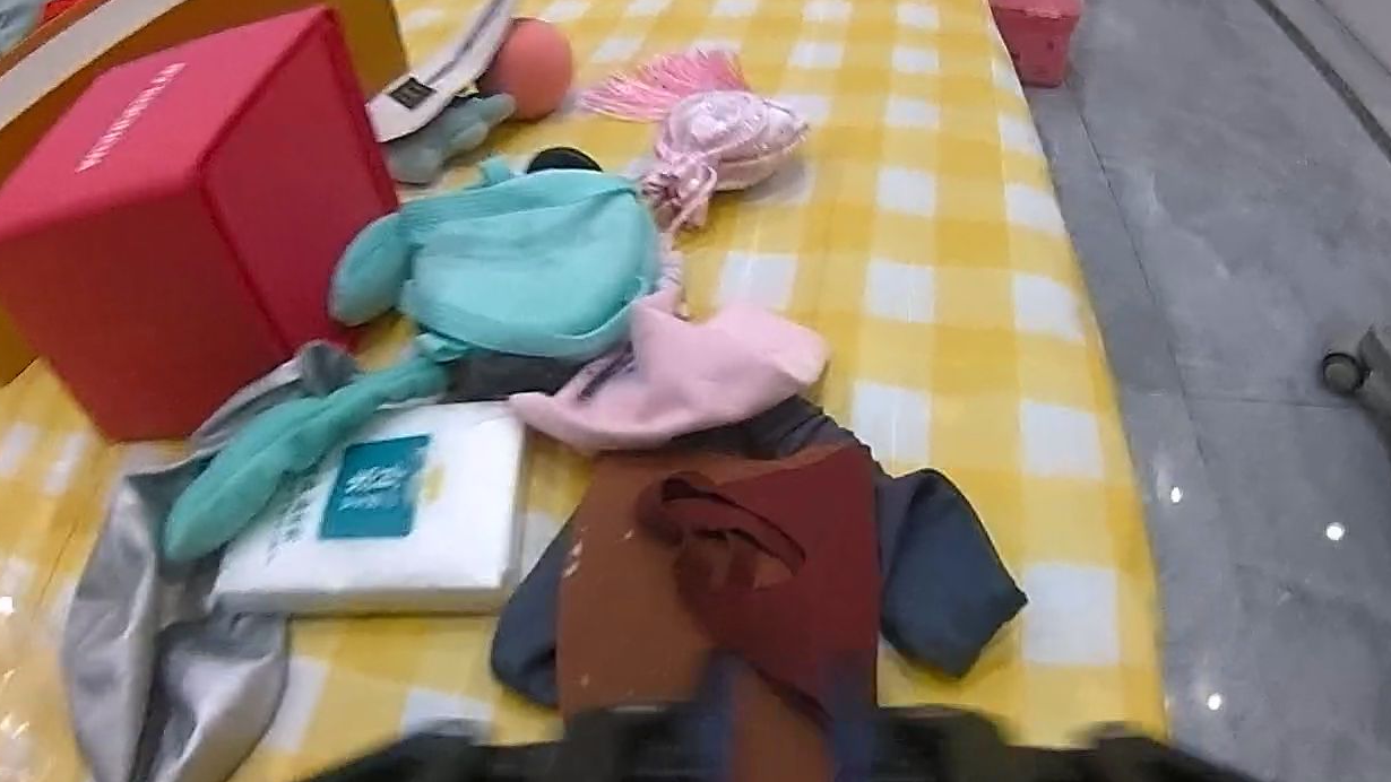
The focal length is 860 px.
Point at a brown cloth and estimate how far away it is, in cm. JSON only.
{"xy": [631, 644], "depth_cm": 21.2}
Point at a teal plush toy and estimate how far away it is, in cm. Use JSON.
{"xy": [537, 261], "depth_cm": 28.1}
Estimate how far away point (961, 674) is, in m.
0.213
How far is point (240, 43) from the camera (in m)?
0.230
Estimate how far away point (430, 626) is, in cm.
23.0
